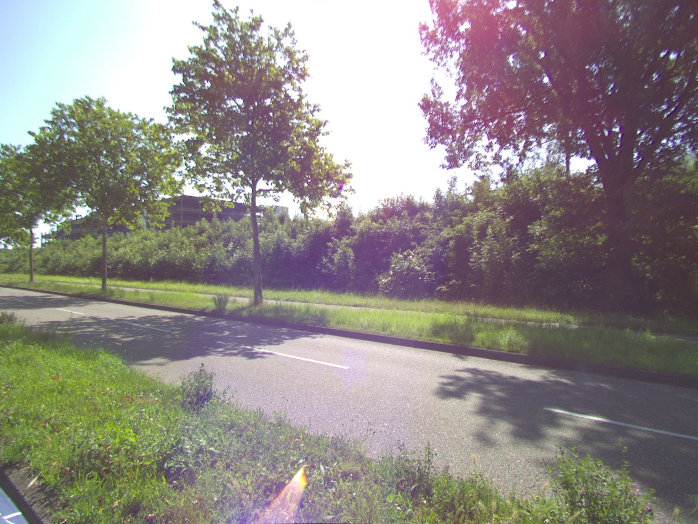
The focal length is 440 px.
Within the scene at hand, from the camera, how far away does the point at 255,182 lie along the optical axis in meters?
17.1

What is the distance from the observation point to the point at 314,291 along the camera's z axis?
28.6 metres

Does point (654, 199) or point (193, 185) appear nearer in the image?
point (654, 199)

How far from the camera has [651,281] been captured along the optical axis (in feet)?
63.6

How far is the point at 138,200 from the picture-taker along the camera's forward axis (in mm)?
22995

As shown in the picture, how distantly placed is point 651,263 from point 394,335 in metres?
12.1

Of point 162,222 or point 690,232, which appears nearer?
point 690,232

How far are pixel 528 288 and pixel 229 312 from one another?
13765 mm

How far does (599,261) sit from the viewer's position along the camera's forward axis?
1788 centimetres

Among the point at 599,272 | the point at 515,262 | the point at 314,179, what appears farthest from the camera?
the point at 515,262

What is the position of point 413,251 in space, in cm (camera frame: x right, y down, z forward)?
(411, -66, 2824)

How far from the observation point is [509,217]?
25.9 meters

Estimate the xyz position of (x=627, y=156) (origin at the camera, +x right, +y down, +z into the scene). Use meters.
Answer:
(11.24, -4.15, 18.34)

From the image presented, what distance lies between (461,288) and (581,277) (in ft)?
17.7

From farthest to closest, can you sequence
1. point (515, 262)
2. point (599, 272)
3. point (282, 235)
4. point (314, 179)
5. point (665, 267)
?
point (282, 235), point (515, 262), point (599, 272), point (665, 267), point (314, 179)

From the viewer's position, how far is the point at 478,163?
1957 centimetres

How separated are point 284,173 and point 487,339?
1079cm

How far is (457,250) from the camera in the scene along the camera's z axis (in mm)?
25675

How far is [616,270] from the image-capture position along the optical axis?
18583mm

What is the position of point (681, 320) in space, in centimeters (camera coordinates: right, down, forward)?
(1141, 195, 1577)

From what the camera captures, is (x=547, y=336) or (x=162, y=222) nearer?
(x=547, y=336)

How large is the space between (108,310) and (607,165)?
20.9 meters

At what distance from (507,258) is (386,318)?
12.4m
